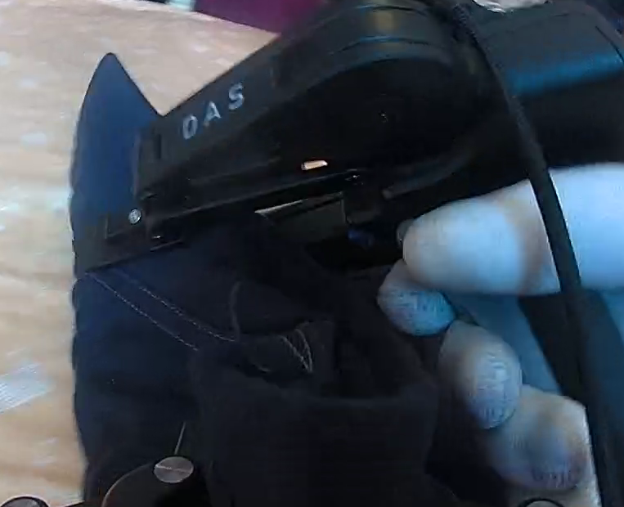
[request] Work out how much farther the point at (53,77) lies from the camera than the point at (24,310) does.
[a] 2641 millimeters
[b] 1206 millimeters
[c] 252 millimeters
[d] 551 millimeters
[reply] c
